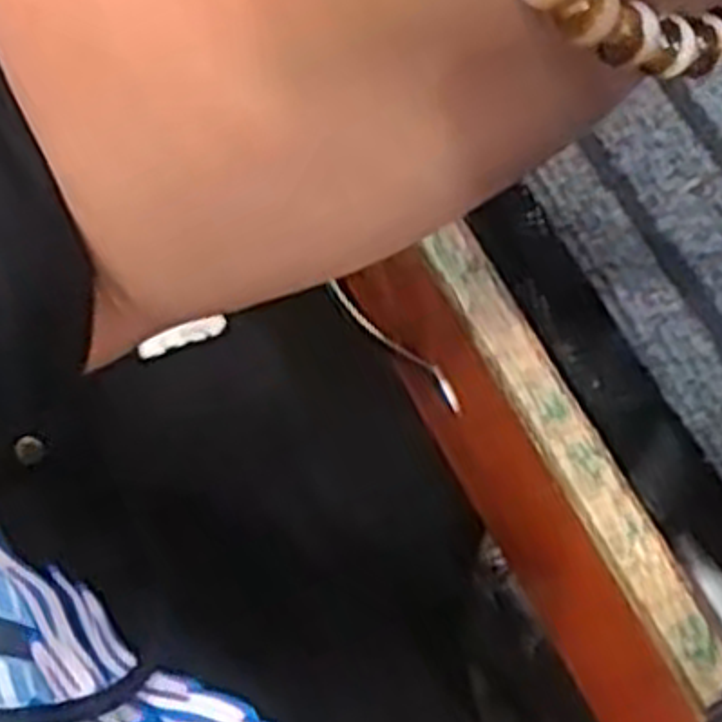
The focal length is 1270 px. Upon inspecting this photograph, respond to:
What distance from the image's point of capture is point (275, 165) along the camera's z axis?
0.25 metres

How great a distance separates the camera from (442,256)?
0.41 m

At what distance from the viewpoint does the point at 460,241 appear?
0.41m

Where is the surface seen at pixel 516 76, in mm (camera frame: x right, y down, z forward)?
(26, -48, 214)

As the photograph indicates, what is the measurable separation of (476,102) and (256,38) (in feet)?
0.13

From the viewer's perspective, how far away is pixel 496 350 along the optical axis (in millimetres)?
397

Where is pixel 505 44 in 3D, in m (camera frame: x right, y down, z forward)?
(0.024, -0.052, 0.206)

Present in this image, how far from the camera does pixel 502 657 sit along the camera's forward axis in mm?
939

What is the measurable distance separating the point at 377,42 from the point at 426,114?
20 millimetres

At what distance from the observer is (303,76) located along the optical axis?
220 millimetres

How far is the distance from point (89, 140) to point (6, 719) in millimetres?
121

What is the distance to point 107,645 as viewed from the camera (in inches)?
13.16

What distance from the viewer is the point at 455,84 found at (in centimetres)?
21.5

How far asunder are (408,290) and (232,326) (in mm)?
113

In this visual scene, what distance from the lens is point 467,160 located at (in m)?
0.24

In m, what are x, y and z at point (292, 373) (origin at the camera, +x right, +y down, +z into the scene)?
(-0.032, 0.006, 0.607)

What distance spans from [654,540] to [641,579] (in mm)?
13
